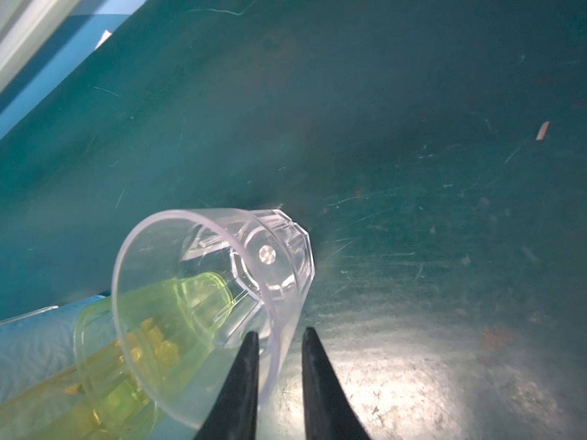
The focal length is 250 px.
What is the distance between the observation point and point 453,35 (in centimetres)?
13.0

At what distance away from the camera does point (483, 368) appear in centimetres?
14.9

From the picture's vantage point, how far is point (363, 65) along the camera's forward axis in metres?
0.15

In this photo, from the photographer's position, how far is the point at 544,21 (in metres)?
0.12

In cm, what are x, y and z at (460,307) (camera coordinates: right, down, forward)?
(9.2, 4.5, 14.8)

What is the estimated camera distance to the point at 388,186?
15.1 cm

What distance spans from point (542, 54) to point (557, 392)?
15.6cm

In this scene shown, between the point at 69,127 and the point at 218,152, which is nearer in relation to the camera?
the point at 218,152

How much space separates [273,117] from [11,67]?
0.18 metres

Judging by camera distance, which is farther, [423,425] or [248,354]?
[423,425]

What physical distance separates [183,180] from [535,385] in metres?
0.25

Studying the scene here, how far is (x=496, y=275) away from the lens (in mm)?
140

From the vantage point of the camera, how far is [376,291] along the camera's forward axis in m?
0.16

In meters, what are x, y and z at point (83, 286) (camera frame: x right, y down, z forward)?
(-0.234, 0.068, 0.263)

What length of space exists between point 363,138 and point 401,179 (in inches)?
1.26

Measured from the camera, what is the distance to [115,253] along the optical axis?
0.784 feet

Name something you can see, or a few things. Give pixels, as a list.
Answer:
- clear glass (226,274)
